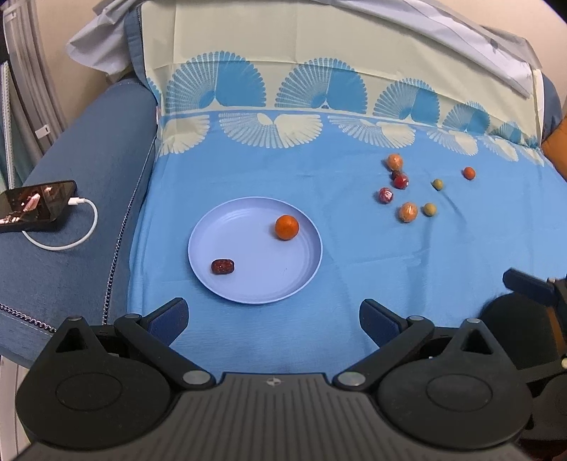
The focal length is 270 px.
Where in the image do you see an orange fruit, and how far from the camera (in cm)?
(286, 227), 40.6 cm

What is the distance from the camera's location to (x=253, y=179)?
52.0 centimetres

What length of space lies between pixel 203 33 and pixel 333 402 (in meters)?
0.724

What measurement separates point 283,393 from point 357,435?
0.021m

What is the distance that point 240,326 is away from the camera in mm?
327

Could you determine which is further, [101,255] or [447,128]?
[447,128]

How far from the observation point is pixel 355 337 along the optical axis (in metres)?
0.321

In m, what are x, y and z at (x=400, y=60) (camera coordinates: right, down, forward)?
(0.373, -0.526, 0.592)

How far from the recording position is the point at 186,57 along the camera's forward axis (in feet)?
1.694

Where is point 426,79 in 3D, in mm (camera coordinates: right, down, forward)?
(479, -501, 630)

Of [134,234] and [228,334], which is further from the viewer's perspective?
[134,234]

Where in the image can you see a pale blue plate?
(247, 287)

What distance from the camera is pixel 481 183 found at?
0.561 metres

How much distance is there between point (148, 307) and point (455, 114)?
1056 millimetres

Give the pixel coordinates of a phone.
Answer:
(35, 204)

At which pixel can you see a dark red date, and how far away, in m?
(222, 266), 0.364 m

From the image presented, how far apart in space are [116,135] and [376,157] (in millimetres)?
570

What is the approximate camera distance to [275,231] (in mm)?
417

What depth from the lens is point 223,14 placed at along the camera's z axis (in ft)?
1.537

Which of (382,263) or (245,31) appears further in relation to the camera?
(245,31)

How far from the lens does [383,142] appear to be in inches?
24.98

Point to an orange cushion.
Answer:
(556, 156)
